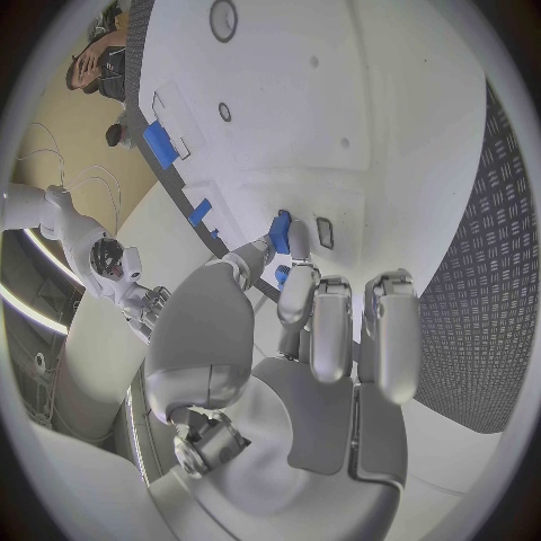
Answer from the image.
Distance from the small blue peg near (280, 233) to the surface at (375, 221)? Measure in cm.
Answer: ~6.6 cm
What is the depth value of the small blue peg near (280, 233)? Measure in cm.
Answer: Estimated at 11.4 cm.
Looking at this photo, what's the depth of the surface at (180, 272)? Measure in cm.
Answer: Depth: 127.1 cm.
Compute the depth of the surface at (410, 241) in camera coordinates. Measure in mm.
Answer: Maybe 65 mm.
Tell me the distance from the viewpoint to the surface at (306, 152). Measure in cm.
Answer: It's roughly 7.3 cm from the lens.
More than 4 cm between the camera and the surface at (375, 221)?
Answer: Yes.
